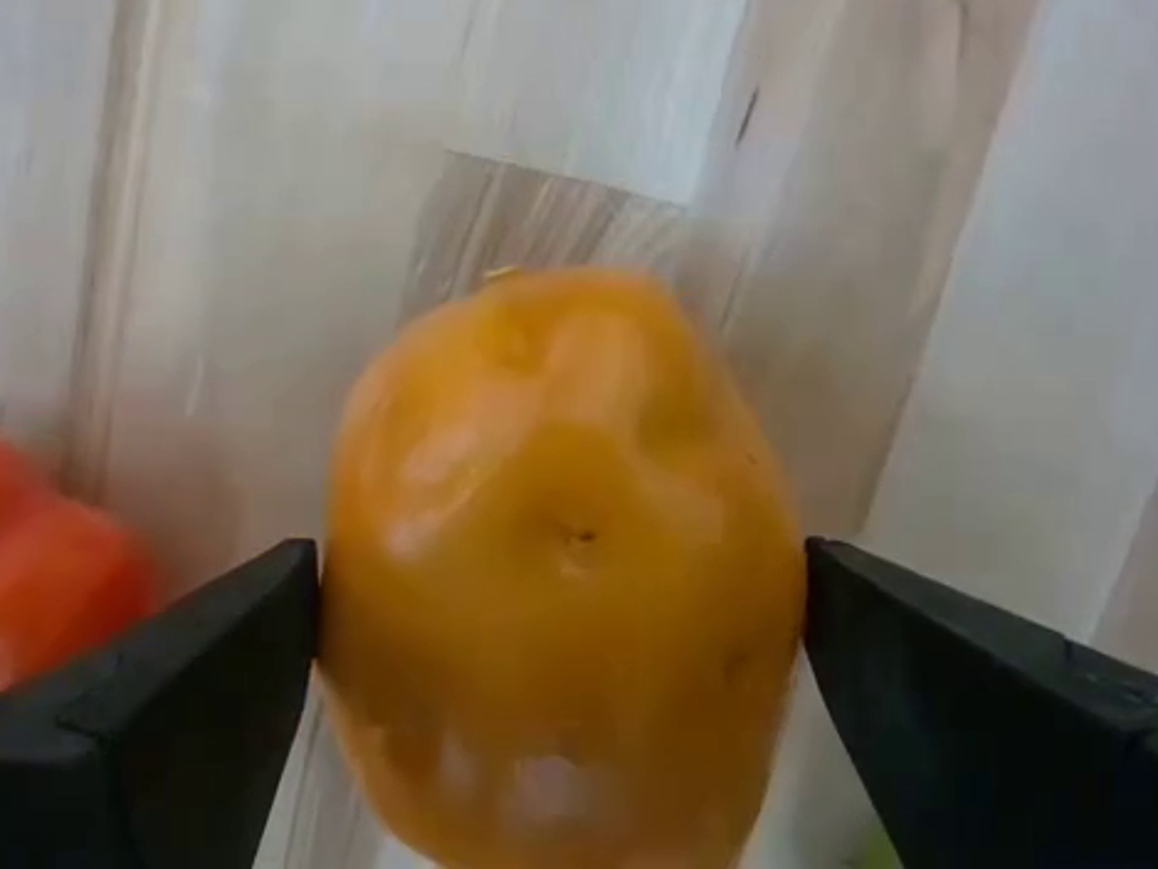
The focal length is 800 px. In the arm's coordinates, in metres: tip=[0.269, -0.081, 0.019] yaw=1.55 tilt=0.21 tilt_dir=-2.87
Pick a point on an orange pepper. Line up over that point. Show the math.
Orange pepper: at (556, 573)
Spot straight below the gripper: (562, 570)
Offset right in the picture ~ -0.001 m
Offset up in the picture ~ 0.006 m
Picture right, in the arm's axes = (cos(yaw), sin(yaw)) = (cos(1.55), sin(1.55)) = (0.021, 1.000)
Picture up, in the arm's axes = (-sin(yaw), cos(yaw)) = (-1.000, 0.021)
Move = offset right * picture right + offset up * picture up = -0.001 * (0.021, 1.000) + 0.006 * (-1.000, 0.021) = (-0.006, -0.001) m
Goal = tip + move = (0.269, -0.081) + (-0.006, -0.001) = (0.263, -0.082) m
Distance to move = sqrt((-0.006)**2 + (-0.001)**2) = 0.006 m
Lined up before moving (within 0.02 m)? 0.006 < 0.02, so yes
